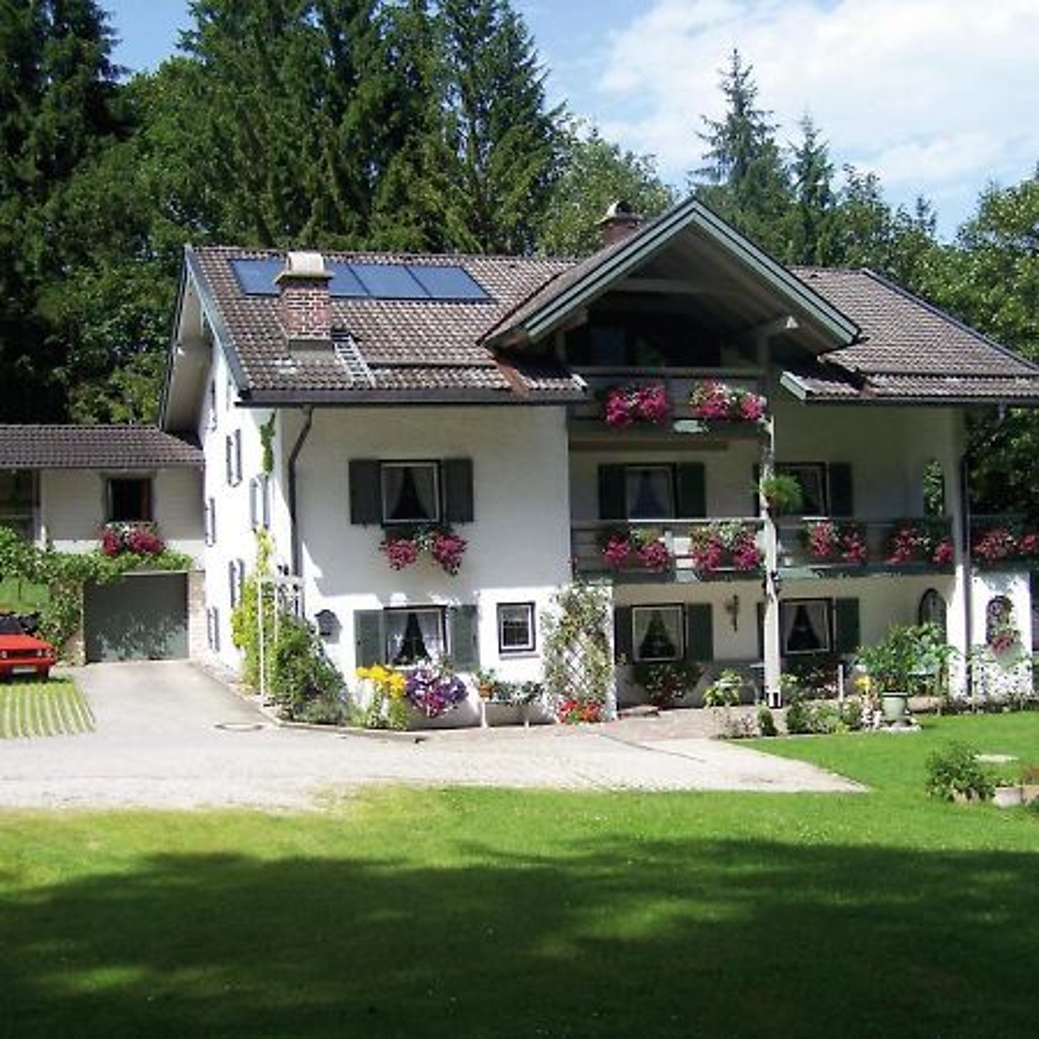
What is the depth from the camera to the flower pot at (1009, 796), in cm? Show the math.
Edges: (993, 797), (1022, 797)
True size across the line of sight ≈ 32.1 cm
Size in the image = 1022 - 993 = 29 px
Focal length ≈ 1480 px
Depth = focal length * true size / size in the image = 1480 * 32.1 / 29 = 1638.2 cm
